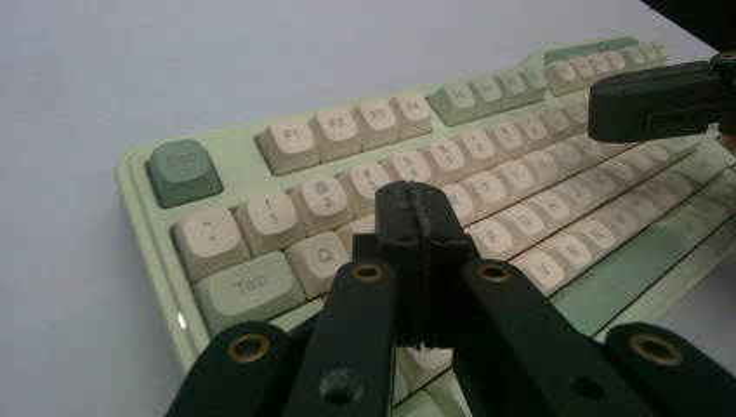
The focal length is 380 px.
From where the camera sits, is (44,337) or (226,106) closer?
(44,337)

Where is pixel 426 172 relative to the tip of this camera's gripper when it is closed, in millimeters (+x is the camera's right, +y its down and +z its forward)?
(13, -16, 35)

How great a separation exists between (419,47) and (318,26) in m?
0.072

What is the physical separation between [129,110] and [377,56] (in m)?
0.150

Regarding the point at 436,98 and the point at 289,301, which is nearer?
the point at 289,301

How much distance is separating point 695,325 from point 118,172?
0.253 metres

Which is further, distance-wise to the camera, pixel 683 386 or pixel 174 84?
pixel 174 84

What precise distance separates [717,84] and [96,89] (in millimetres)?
259

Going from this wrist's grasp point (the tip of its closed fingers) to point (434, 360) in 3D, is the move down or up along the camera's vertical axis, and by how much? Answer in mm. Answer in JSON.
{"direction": "down", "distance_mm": 41}

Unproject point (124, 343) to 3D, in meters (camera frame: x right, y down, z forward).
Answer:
(-0.078, 0.043, 0.119)

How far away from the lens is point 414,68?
252 millimetres

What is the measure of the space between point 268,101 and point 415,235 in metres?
0.151

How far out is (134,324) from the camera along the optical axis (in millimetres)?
123

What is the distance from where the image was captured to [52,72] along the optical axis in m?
0.177

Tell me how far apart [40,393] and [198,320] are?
5.2 cm

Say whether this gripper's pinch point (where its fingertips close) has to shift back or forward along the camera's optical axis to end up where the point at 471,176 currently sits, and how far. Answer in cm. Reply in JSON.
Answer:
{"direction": "forward", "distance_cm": 4.3}

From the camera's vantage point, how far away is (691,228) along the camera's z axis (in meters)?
0.173

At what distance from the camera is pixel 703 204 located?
0.614 ft

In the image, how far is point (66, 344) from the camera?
0.115 meters

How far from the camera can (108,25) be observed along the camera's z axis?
0.206 meters

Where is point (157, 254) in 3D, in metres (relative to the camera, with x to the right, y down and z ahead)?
(-0.062, 0.013, 0.110)

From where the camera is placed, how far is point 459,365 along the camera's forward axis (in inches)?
3.01

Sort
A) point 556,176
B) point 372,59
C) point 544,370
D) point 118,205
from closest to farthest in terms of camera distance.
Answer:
point 544,370, point 118,205, point 556,176, point 372,59

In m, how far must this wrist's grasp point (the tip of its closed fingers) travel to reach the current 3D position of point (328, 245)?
0.026

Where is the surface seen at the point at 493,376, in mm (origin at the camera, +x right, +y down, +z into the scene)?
(21, 28, 63)

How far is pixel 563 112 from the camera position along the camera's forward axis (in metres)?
0.196

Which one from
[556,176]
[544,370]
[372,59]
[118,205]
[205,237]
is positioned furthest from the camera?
[372,59]
